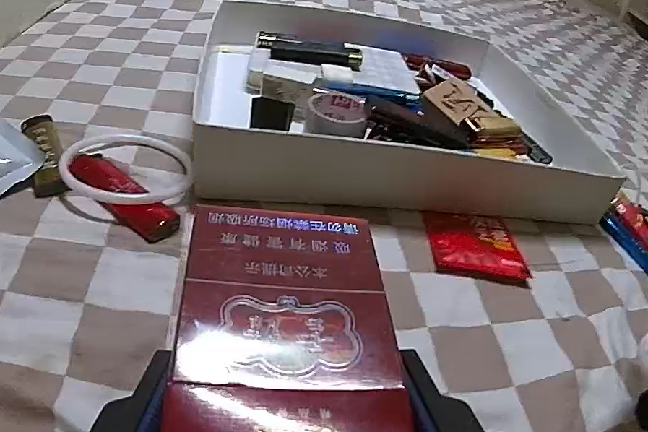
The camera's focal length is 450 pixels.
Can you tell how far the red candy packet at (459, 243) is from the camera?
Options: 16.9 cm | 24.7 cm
24.7 cm
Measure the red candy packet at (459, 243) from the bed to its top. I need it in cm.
1.7 cm
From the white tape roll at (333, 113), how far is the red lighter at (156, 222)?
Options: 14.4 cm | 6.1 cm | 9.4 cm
14.4 cm
